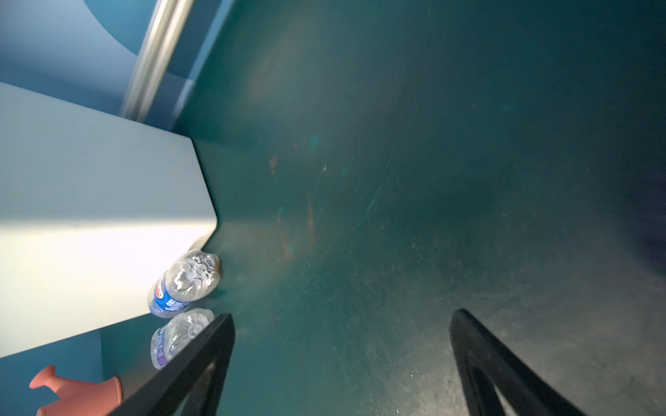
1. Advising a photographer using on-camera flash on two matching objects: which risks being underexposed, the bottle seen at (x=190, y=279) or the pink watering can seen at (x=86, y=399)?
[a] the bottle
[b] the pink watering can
b
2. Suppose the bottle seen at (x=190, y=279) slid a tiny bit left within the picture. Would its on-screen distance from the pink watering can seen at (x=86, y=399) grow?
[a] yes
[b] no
b
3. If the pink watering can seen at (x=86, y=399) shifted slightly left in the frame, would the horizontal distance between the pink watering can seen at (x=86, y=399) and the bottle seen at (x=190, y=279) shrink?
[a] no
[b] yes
a
